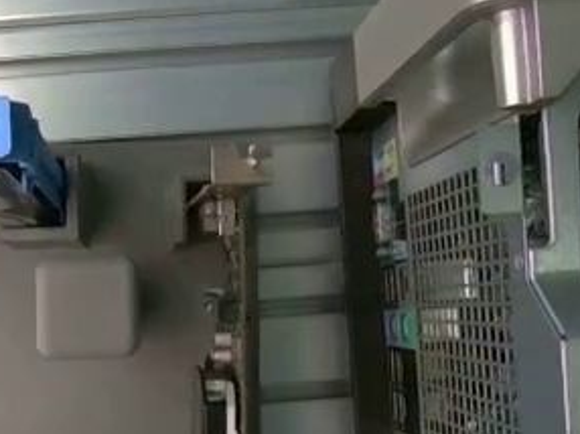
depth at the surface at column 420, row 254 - 316 mm.
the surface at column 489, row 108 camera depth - 246 mm.
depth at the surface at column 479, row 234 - 265 mm.
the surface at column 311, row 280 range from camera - 375 mm.
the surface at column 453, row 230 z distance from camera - 283 mm.
